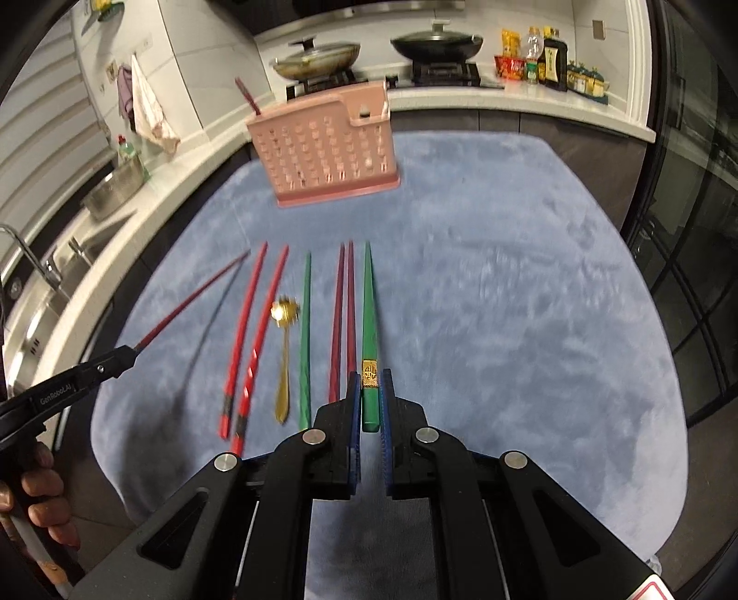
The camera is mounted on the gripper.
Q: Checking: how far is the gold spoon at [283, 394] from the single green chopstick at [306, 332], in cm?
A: From the gold spoon at [283, 394] to the single green chopstick at [306, 332] it is 6.0 centimetres.
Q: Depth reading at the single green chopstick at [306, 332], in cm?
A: Judging by eye, the single green chopstick at [306, 332] is 25.1 centimetres from the camera.
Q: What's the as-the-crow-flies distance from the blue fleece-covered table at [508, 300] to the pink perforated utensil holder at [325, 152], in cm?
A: The distance of the blue fleece-covered table at [508, 300] from the pink perforated utensil holder at [325, 152] is about 28.2 centimetres.
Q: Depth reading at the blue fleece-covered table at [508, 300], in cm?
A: Measured from the camera, the blue fleece-covered table at [508, 300] is 23.4 centimetres away.
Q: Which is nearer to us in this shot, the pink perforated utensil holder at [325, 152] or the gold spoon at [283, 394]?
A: Between the pink perforated utensil holder at [325, 152] and the gold spoon at [283, 394], the one closer to the camera is the gold spoon.
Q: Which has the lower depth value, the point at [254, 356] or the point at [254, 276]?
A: Measured from the camera, the closer of the point at [254, 356] and the point at [254, 276] is the point at [254, 356].
